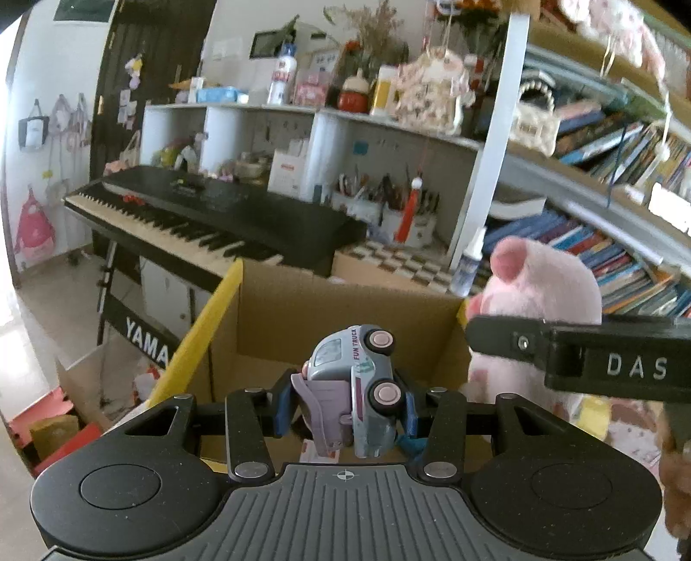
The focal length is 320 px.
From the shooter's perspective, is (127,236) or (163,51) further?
(163,51)

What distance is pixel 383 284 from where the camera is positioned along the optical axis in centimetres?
54.3

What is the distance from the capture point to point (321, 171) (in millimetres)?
799

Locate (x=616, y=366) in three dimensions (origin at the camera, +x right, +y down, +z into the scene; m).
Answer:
(0.073, 0.019, 0.063)

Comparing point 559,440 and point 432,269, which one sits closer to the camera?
point 559,440

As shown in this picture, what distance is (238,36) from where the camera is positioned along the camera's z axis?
0.888m

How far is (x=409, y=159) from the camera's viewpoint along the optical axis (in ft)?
2.780

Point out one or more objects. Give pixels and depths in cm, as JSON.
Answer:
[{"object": "open cardboard box", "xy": [302, 311], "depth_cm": 31.8}, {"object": "pig", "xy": [549, 285], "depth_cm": 12.1}, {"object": "grey toy truck", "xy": [367, 389], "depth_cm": 11.6}]

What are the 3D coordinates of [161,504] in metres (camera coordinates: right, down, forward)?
(-0.035, 0.039, 0.044)

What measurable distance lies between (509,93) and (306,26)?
2.492ft

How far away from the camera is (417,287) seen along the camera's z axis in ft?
1.694

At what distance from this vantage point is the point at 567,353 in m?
0.077

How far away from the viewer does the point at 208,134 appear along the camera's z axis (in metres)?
0.832

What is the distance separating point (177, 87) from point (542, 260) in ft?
4.260

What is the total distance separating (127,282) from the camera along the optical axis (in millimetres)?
1634

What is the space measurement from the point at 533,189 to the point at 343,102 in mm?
514

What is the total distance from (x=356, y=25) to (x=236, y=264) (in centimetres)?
74.0

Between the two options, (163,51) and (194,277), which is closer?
(194,277)
